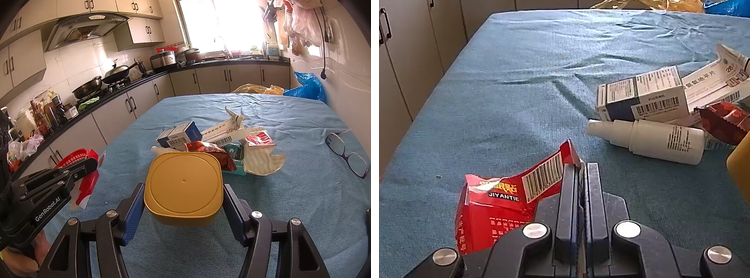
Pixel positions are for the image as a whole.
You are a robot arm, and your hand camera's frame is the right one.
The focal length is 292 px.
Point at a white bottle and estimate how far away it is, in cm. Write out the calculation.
Location: (654, 141)
Endpoints: (642, 156), (648, 121)
Apparent size = √((648 - 642)² + (156 - 121)²) = 36 px
Real size ≈ 2.9 cm
Depth = focal length · real size / apparent size = 292 · 2.9 / 36 = 23.5 cm
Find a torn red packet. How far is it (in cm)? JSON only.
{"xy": [498, 208], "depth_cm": 11.8}
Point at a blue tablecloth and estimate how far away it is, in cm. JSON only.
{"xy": [536, 75], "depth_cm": 35.4}
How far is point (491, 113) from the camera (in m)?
0.29
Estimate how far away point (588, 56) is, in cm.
39.9
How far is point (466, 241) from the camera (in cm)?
10.1
